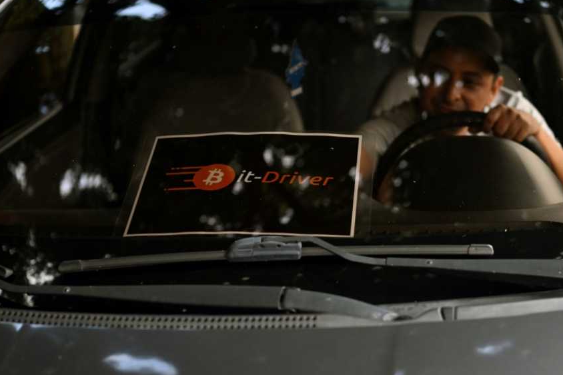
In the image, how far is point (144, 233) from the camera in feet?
6.91

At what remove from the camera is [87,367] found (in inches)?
69.2

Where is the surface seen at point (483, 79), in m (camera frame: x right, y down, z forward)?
(0.54, -0.29, 2.63)

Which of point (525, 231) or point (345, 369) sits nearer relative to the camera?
point (345, 369)

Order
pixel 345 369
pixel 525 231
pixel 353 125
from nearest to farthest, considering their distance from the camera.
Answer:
pixel 345 369
pixel 525 231
pixel 353 125

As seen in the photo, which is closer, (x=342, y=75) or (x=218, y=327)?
(x=218, y=327)

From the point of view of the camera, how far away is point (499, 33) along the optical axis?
106 inches

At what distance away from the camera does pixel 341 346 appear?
1755mm

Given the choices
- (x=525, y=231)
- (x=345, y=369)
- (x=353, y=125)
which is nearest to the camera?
(x=345, y=369)

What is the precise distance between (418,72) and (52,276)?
3.89ft

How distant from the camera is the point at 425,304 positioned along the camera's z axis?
6.12ft

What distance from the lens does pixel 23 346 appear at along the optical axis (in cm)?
183

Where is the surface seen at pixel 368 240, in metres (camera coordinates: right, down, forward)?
(0.18, 0.11, 2.05)

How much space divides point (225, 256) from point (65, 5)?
107cm

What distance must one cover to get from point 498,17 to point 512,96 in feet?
0.74

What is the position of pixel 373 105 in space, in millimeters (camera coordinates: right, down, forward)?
(251, -225, 2686)

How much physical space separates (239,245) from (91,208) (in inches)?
17.6

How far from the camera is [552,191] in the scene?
226 cm

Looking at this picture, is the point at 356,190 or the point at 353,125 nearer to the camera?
the point at 356,190

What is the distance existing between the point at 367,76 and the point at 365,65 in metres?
0.03

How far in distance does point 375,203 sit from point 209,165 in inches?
15.3

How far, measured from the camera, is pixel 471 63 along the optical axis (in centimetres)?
263

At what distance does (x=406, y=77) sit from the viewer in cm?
270
